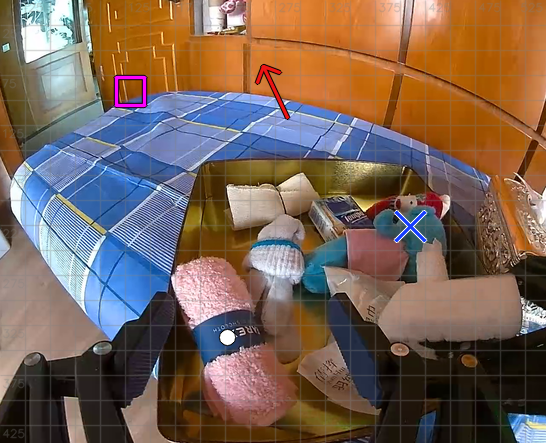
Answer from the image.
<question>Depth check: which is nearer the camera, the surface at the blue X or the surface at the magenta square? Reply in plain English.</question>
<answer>Closer: the surface at the blue X</answer>
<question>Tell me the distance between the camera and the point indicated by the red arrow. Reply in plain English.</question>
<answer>592 mm or so.</answer>
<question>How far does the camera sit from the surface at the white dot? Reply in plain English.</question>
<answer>Close to 143 mm.</answer>
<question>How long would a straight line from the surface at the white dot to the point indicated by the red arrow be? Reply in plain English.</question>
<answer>About 649 mm apart.</answer>
